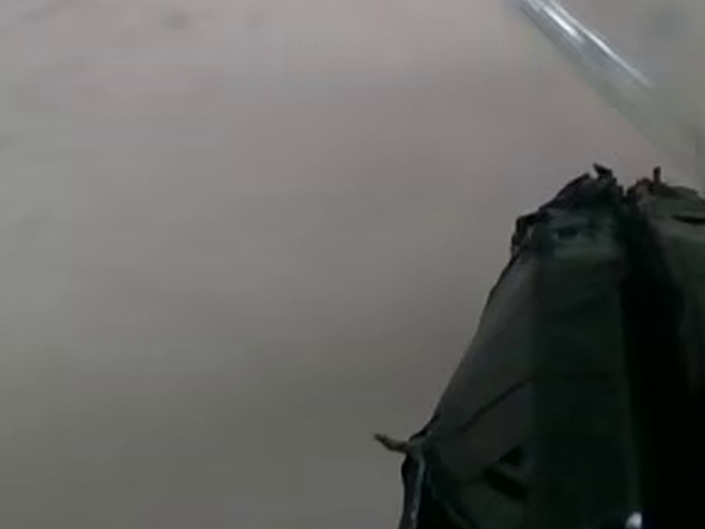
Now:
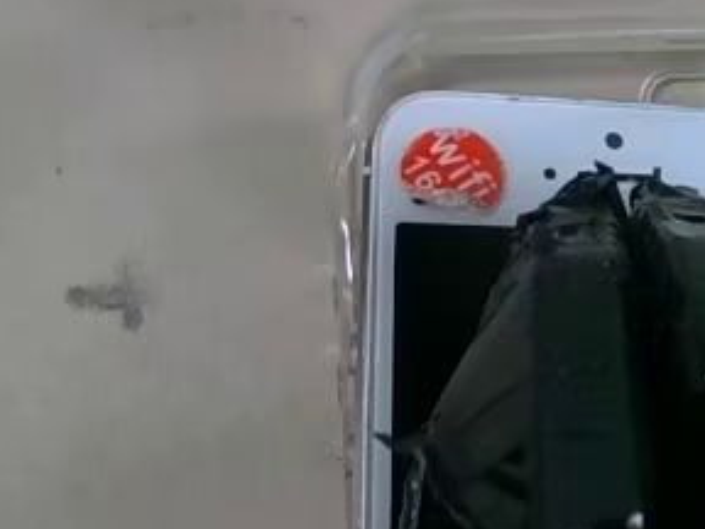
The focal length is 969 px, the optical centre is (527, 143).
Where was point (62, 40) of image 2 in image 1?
out of view
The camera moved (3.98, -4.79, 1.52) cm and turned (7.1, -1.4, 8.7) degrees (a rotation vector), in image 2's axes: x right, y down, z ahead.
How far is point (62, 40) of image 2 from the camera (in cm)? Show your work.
Same point in image 1: out of view, so can't triangulate
Depth by eye ≈ 10.9 cm
